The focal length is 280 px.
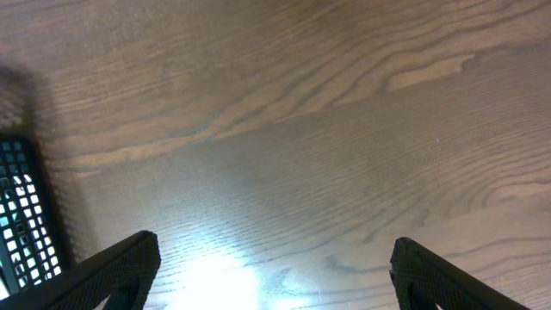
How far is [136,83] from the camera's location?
1.083 ft

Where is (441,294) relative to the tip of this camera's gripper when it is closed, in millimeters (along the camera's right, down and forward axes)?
(42, 0, -26)

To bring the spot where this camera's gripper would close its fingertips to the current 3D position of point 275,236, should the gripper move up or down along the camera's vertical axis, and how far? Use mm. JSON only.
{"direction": "down", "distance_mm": 69}

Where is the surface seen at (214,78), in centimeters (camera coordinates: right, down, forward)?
(-7.0, -9.0, 33.5)

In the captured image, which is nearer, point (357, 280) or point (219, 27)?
point (219, 27)

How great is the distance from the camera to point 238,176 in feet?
1.128

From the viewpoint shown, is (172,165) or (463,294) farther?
(172,165)

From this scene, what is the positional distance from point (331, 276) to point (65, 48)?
16.79 inches

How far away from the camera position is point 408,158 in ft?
1.159

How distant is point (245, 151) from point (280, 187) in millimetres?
62

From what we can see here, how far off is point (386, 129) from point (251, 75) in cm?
18.1

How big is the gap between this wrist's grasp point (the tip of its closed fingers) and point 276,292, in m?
0.298

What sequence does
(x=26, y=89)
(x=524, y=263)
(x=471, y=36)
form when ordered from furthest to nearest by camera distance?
(x=524, y=263) → (x=471, y=36) → (x=26, y=89)

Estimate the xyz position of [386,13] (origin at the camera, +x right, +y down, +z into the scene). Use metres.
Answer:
(0.139, -0.172, 0.340)

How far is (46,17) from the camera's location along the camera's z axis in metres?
0.320

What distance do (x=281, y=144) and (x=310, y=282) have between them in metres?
0.181

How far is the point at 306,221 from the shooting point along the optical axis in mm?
352

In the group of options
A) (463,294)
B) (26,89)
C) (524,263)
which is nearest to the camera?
(463,294)

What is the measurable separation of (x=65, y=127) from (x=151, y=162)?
108mm

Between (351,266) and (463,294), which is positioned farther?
(351,266)

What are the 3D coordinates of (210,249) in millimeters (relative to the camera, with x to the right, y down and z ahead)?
(-78, 119, 348)

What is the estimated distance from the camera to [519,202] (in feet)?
1.195

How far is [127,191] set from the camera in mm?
338

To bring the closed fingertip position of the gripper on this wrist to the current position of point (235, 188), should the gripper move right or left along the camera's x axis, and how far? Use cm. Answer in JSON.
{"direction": "left", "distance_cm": 4.6}

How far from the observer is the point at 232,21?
13.04 inches

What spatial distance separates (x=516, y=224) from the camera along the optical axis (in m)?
0.366

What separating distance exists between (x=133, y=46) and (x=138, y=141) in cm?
11.3
